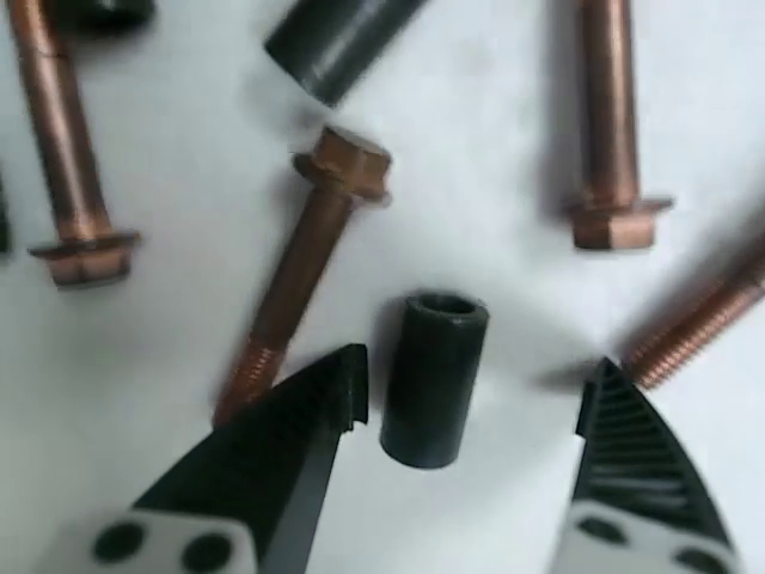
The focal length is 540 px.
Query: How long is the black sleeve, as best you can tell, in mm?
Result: 37
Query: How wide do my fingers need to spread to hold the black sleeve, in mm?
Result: 18
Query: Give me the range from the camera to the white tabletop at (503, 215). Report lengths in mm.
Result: 111
